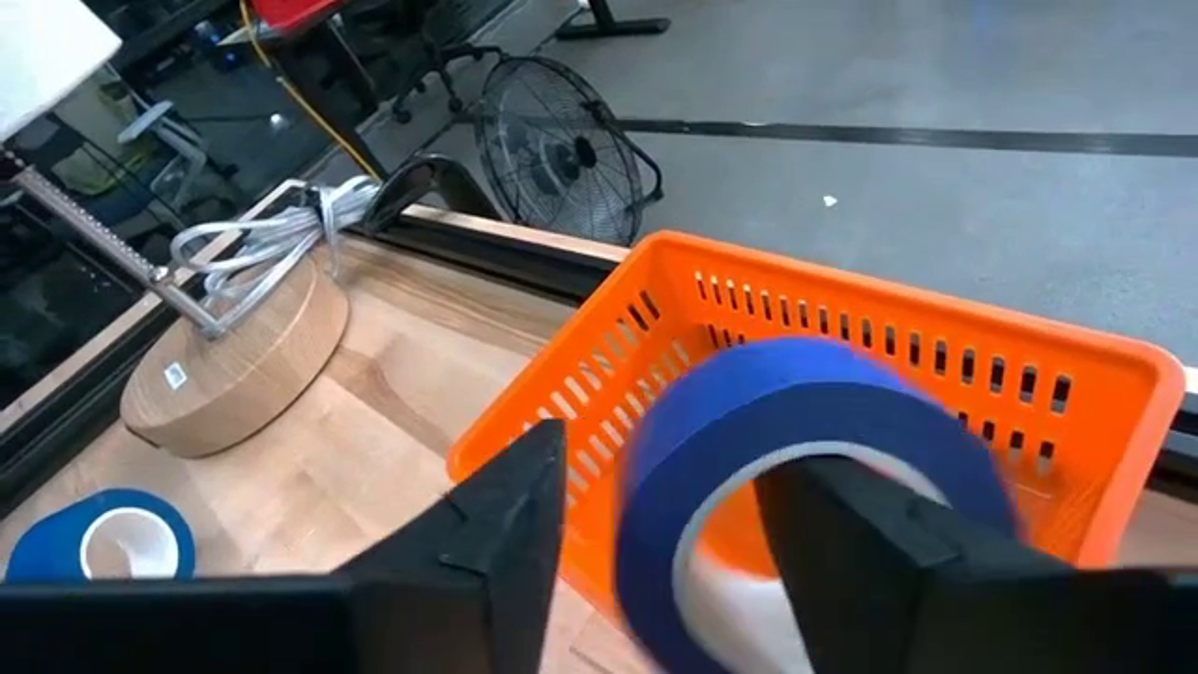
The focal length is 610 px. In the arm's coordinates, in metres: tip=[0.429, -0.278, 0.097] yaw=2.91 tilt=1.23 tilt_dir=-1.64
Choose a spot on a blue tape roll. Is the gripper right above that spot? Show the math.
Blue tape roll: pixel (783, 395)
Where the gripper would land: (672, 442)
Error right in the picture ≈ 0.021 m
Error up in the picture ≈ -0.011 m, ignoring height (the point only appears above the landing spot because of the viewpoint)
Picture right, in the arm's axes = (cos(yaw), sin(yaw)) = (cos(2.91), sin(2.91)) = (-0.973, 0.230)
Picture up, in the arm's axes = (-sin(yaw), cos(yaw)) = (-0.230, -0.973)
Move = error right · picture right + error up · picture up = 0.021 · (-0.973, 0.230) + (-0.011) · (-0.230, -0.973) = (-0.018, 0.016) m
Goal = tip + move = (0.429, -0.278) + (-0.018, 0.016) = (0.411, -0.262) m
Length of the move = √((-0.018)² + 0.016²) = 0.024 m
Lined up (within 0.02 m)? 0.024 ≥ 0.02, so no
